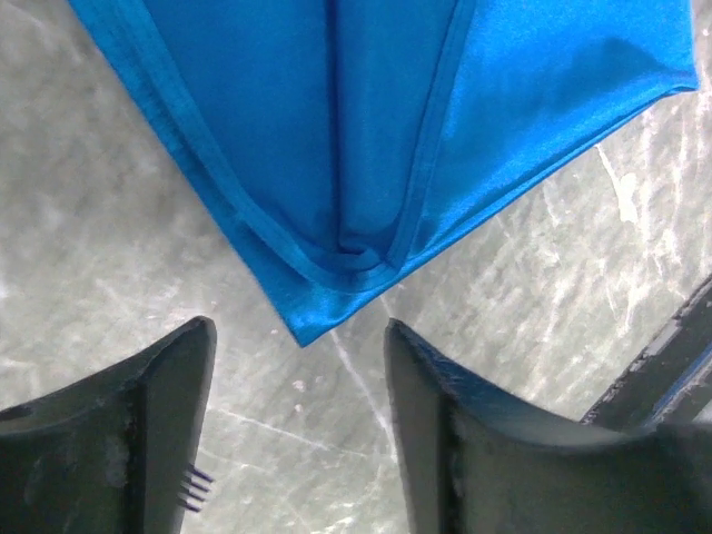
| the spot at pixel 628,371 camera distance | 35 cm |
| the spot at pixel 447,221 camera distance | 21 cm |
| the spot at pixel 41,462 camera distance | 6 cm |
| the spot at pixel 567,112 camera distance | 22 cm |
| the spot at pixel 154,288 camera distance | 18 cm |
